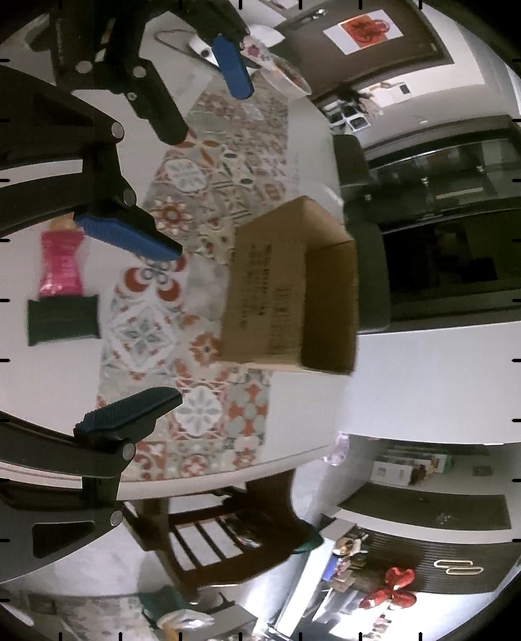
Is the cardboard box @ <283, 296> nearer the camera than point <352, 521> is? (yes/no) Yes
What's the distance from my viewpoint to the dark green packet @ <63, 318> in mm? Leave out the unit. 220
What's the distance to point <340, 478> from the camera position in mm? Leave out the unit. 2054
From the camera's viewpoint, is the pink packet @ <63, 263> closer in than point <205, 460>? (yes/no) Yes
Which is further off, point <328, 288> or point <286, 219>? point <328, 288>
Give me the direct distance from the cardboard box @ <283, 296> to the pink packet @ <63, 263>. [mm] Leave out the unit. 256
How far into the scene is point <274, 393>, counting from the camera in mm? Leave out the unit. 436
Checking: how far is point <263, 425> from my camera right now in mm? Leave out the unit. 414
